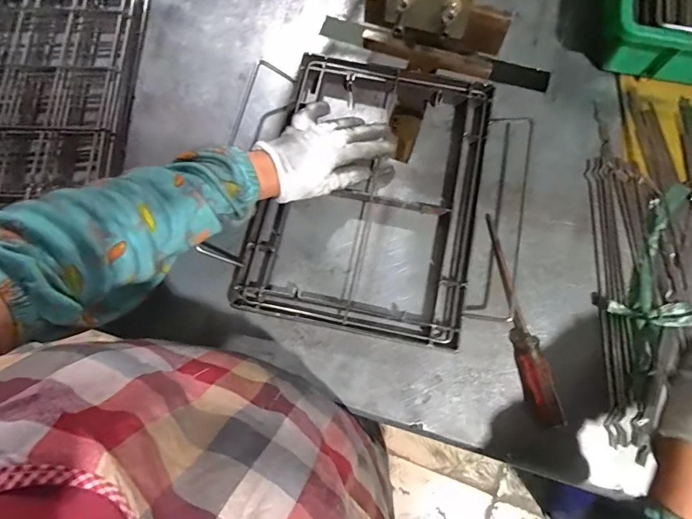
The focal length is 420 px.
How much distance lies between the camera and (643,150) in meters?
0.498

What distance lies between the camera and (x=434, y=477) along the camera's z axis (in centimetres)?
118.1

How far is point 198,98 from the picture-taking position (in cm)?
53.9

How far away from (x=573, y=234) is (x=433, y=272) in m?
0.166

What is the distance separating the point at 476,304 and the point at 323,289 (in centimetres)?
16.8

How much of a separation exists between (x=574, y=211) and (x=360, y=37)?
1.144 feet

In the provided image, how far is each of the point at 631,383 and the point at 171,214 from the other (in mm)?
471

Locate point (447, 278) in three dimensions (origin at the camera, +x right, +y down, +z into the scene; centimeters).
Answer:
(11.0, 2.1, 45.7)

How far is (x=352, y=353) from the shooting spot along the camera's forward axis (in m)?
0.444

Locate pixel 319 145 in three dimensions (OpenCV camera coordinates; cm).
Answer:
(-2.8, -12.3, 45.8)

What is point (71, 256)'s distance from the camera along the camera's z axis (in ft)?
1.031

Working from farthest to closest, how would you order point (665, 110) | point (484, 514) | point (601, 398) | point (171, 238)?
point (484, 514)
point (665, 110)
point (601, 398)
point (171, 238)

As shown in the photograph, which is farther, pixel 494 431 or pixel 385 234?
pixel 385 234

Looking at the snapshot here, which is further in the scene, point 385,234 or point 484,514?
point 484,514

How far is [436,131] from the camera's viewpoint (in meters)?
0.519

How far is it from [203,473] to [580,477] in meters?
0.373

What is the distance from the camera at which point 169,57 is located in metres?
0.549

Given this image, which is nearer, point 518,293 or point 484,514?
point 518,293

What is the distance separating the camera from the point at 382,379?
43.7 cm

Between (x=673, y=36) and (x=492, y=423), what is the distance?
469 millimetres

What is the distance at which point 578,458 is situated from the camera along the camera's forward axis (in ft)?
1.355

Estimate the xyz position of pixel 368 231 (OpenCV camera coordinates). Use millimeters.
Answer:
(26, -32, 485)

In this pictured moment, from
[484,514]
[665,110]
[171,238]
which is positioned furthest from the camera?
[484,514]
